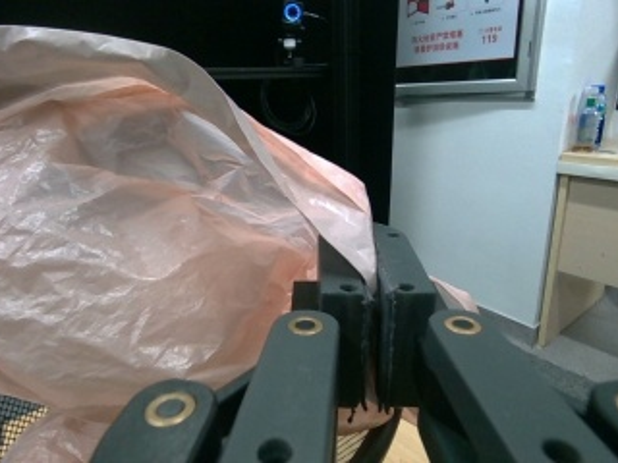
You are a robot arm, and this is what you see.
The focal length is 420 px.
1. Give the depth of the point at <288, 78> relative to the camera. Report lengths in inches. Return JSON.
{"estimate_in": 61.3}
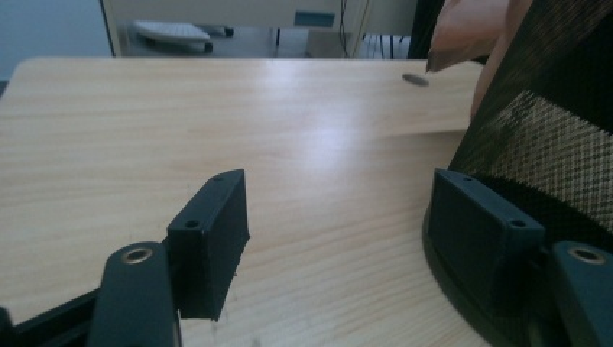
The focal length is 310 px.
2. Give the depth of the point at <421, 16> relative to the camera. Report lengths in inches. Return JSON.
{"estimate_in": 57.8}
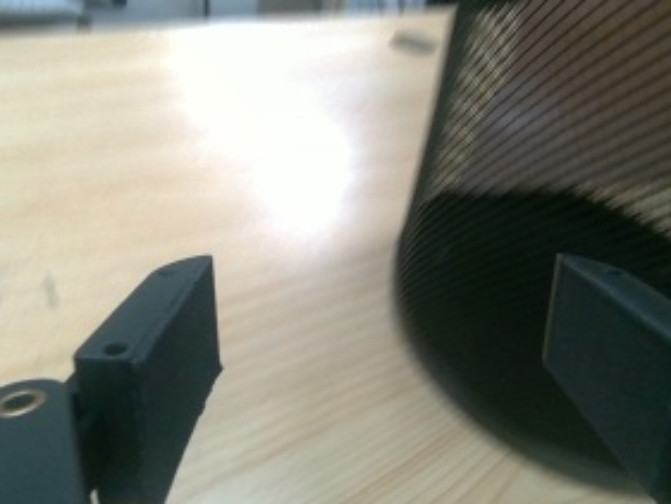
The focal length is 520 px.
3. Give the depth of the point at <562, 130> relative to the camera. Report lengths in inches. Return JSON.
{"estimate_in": 6.6}
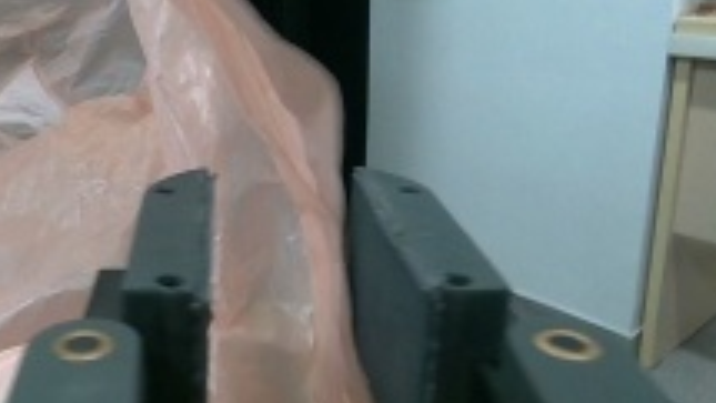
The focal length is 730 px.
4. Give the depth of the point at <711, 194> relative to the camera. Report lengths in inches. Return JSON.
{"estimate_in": 58.9}
